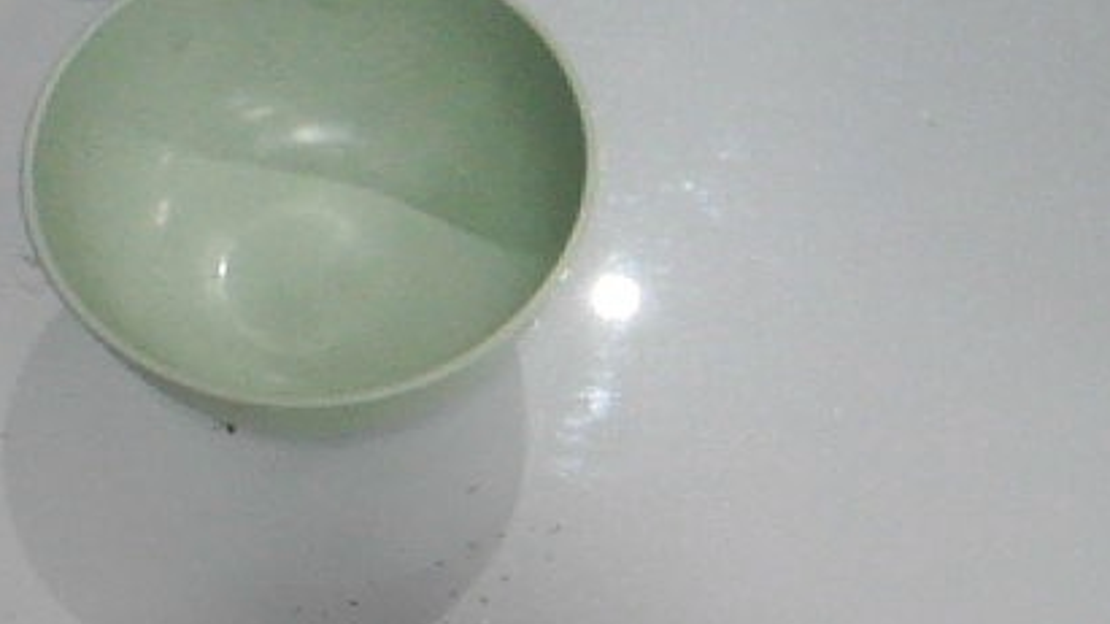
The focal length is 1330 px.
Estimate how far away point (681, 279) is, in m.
0.371
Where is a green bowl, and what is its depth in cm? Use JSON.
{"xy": [309, 158], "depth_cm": 36.1}
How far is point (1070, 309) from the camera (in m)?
0.367
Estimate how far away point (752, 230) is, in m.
0.377
